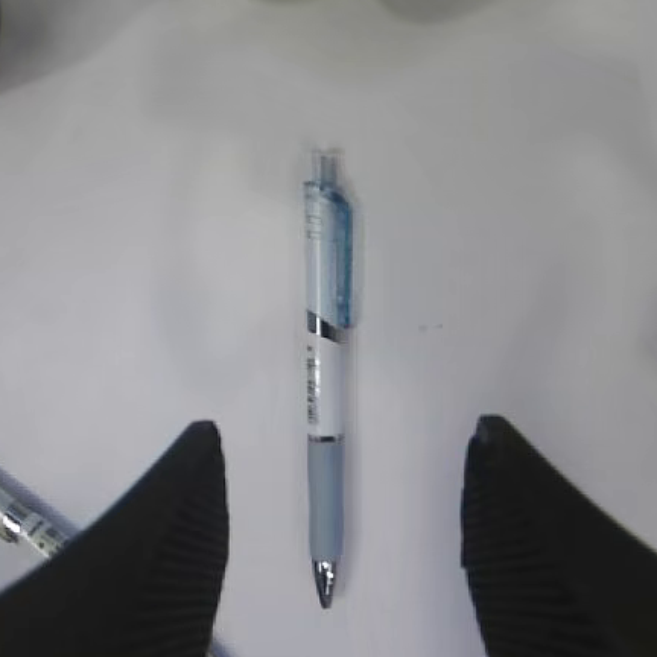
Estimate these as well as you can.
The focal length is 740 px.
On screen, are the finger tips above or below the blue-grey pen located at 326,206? below
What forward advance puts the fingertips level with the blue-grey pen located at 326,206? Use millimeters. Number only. 137
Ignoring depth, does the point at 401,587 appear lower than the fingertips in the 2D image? yes
